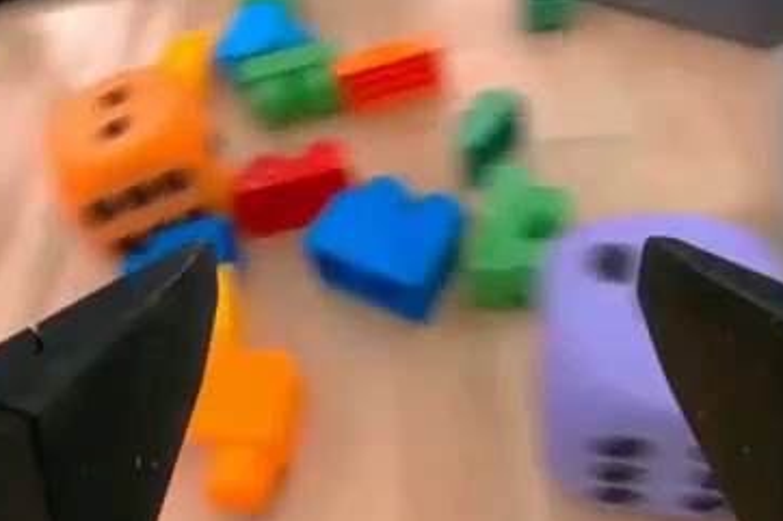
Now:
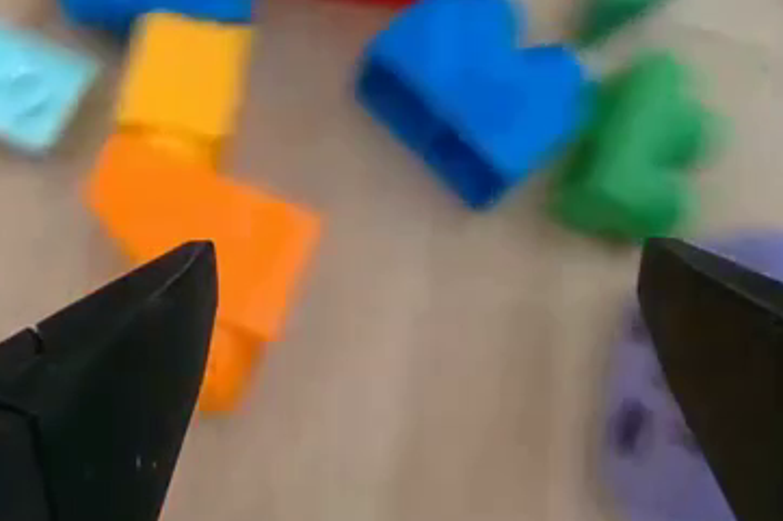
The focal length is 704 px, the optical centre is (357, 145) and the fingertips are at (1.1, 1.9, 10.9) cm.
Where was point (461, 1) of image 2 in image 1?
[358, 193]
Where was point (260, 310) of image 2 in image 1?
[264, 426]
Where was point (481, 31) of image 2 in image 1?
[375, 206]
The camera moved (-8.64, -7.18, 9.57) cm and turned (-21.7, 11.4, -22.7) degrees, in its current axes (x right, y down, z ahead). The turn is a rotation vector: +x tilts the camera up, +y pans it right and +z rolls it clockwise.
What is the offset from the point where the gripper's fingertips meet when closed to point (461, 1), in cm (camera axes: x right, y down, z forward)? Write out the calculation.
In image 1: (358, 193)
Lens distortion: small
Corrected for the turn = (358, 193) rotated by (21.7, -11.4, 22.7) degrees = (250, -109)
Disparity in x = 250 - 461 = -211 px
Pixels from centre = 250 - 357 = -107 px
Depth = (focal length * move right - pixels from centre * move ahead) / disparity = (704 * (-8.64) - (-107) * 9.57) / (-211) = (-6082.56 - (-1023.99)) / (-211) = -5058.57 / (-211) = 24.0 cm
Right of the camera = (x - centre x) * depth / focal length = (461 - 357) * 24.0 / 704 = 3.5 cm
Down from the camera = (y - centre y) * depth / focal length = (1 - 145) * 24.0 / 704 = -4.9 cm
From the fingertips = (right, down, depth) - fingertips = (3.5, -4.9, 24.0) - (1.1, 1.9, 10.9) = (2.4, -6.8, 13.1) cm
Between the fingers? no
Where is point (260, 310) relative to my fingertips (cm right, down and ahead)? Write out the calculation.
In image 1: (264, 426)
Lens distortion: small
Corrected for the turn = (264, 426) rotated by (21.7, -11.4, 22.7) degrees = (78, 75)
Disparity in y = 75 - 310 = -235 px
Pixels from centre = 75 - 145 = -70 px
Depth = (focal length * move down - pixels from centre * move ahead) / disparity = (704 * (-7.18) - (-70) * 9.57) / (-235) = (-5054.72 - (-669.9)) / (-235) = -4384.82 / (-235) = 18.7 cm
Right of the camera = (x - centre x) * depth / focal length = (260 - 357) * 18.7 / 704 = -2.6 cm
Down from the camera = (y - centre y) * depth / focal length = (310 - 145) * 18.7 / 704 = 4.4 cm
From the fingertips = (right, down, depth) - fingertips = (-2.6, 4.4, 18.7) - (1.1, 1.9, 10.9) = (-3.7, 2.5, 7.8) cm
Between the fingers? no
